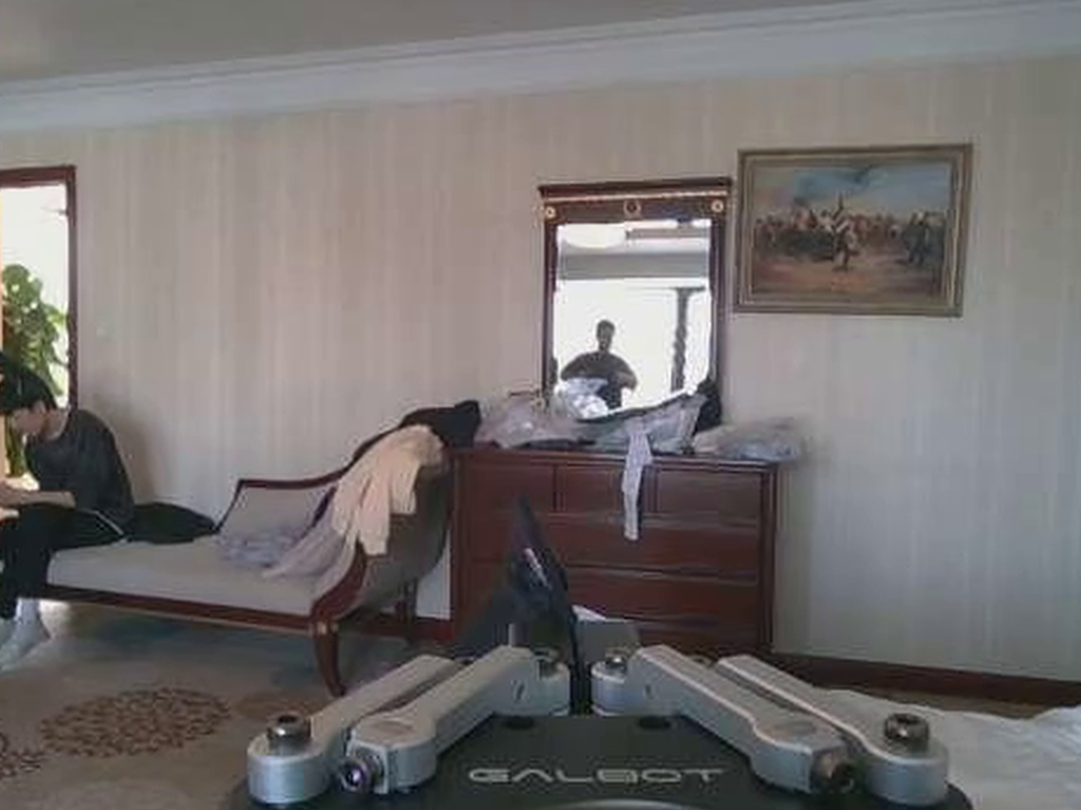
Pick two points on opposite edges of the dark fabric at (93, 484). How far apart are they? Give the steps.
True size ≈ 47.2 cm
Edge pixels: (59, 436), (123, 527)
Size in pixels = sqrt((123 - 59)^2 + (527 - 436)^2) = 111 px
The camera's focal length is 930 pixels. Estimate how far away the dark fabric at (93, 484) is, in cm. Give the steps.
Distance from the camera = focal length * true size / size in pixels = 930 * 47.2 / 111 = 395.5 cm
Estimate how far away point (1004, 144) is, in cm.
325.9
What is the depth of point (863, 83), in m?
3.387
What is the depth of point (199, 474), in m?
4.364
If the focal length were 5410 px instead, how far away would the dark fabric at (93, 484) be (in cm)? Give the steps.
Distance from the camera = focal length * true size / size in pixels = 5410 * 47.2 / 111 = 2300.5 cm
